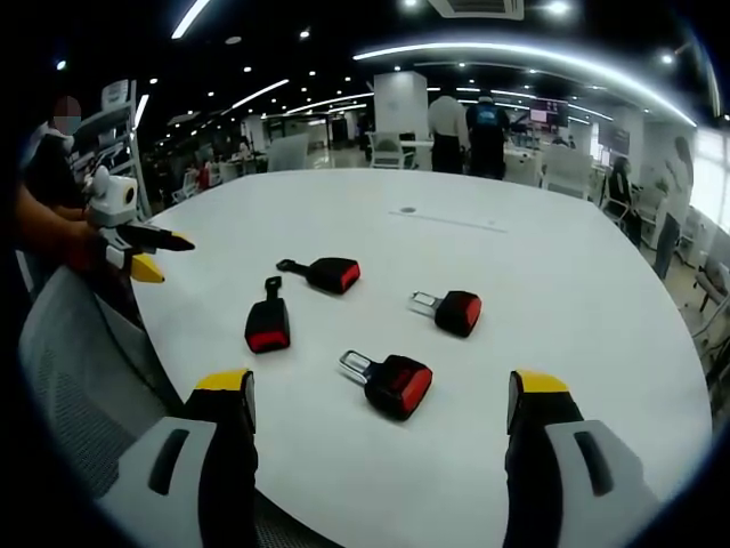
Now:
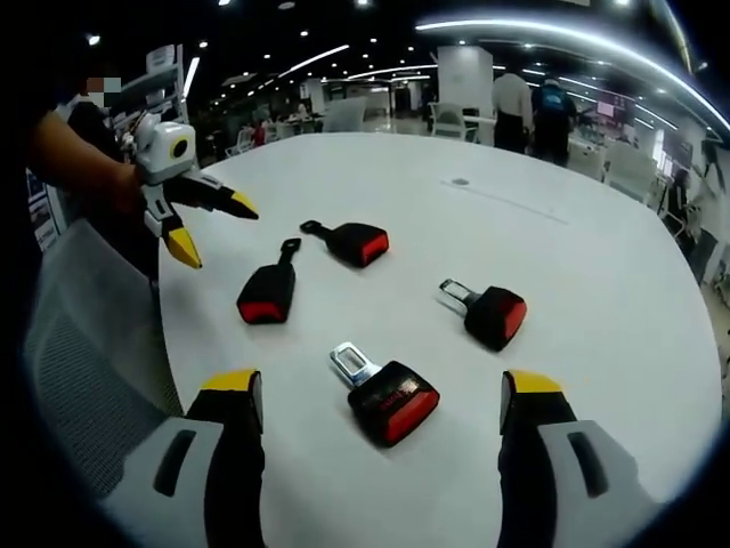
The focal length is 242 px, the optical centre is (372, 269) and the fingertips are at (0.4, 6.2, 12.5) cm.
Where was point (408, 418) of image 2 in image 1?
[415, 393]
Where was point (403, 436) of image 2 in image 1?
[413, 409]
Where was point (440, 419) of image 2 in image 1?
[436, 392]
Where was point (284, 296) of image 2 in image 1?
[283, 325]
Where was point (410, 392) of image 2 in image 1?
[411, 373]
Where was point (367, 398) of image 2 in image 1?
[379, 384]
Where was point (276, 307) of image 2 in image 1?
[281, 334]
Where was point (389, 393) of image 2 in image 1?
[396, 376]
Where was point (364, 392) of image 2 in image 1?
[375, 381]
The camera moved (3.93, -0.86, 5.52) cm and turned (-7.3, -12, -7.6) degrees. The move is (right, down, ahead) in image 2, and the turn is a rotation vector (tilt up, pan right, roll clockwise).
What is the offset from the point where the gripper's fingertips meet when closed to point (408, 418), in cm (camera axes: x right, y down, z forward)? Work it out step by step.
Match in image 1: (415, 393)
Lens distortion: too large to triangulate
Depth ≈ 13.1 cm
Right of the camera ≈ 2.3 cm
Down from the camera ≈ 9.4 cm
Offset = (right, down, depth) - fingertips = (2.3, 9.4, 13.1) - (0.4, 6.2, 12.5) = (1.9, 3.2, 0.6) cm
Between the fingers? no
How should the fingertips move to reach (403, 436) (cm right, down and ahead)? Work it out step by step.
Match in image 1: (413, 409)
Lens distortion: too large to triangulate
Depth ≈ 13.2 cm
Right of the camera ≈ 2.1 cm
Down from the camera ≈ 11.1 cm
Offset = (right, down, depth) - fingertips = (2.1, 11.1, 13.2) - (0.4, 6.2, 12.5) = (1.7, 4.9, 0.7) cm
Between the fingers? no
